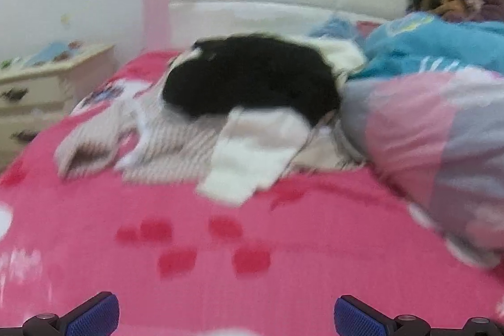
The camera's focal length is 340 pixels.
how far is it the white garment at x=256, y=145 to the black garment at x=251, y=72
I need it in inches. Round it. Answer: Around 5 in.
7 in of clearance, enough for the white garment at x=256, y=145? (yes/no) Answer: Yes.
